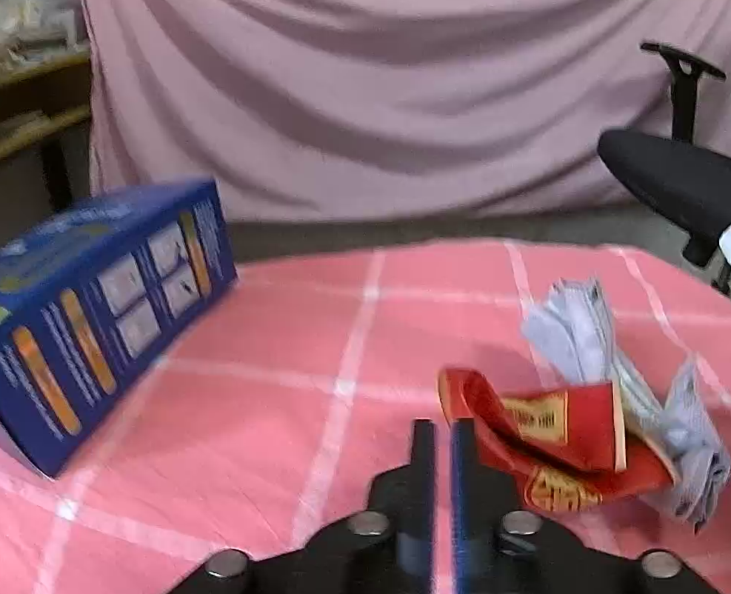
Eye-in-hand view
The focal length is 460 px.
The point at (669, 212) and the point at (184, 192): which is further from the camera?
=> point at (669, 212)
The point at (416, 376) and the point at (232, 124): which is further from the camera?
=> point at (232, 124)
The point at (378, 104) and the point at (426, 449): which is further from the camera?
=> point at (378, 104)
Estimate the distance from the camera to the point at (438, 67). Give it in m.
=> 0.899
